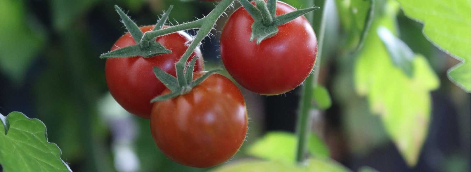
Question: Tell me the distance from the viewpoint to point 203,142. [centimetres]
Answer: 19.9 cm

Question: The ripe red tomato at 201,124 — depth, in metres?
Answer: 0.198 m

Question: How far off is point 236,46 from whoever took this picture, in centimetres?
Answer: 19.9 cm

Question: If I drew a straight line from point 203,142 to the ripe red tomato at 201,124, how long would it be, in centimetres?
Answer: 0.5 cm

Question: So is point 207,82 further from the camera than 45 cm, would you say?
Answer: No

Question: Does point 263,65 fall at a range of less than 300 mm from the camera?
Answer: Yes

